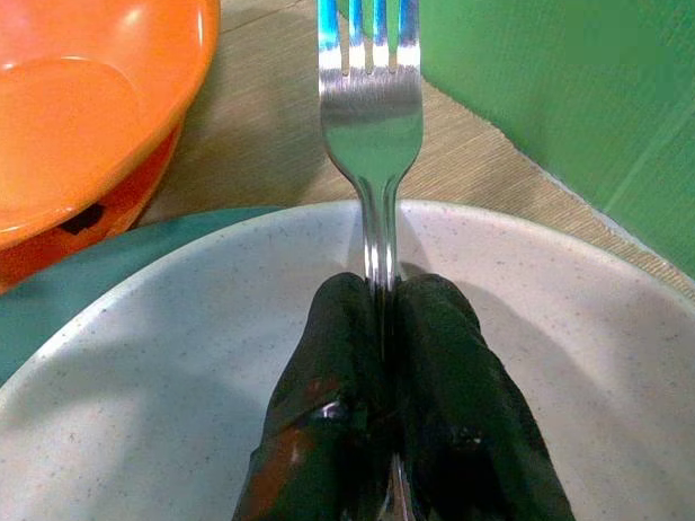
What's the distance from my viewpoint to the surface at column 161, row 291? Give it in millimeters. About 100 mm from the camera.
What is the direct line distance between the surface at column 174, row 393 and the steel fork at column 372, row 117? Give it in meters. ~0.081 m
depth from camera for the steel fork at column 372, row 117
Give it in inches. I'd estimate 4.4 in.
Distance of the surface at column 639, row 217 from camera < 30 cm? yes
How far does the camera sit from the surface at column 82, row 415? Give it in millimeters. Looks like 97 mm.
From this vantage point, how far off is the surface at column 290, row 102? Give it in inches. Maybe 8.1 in.
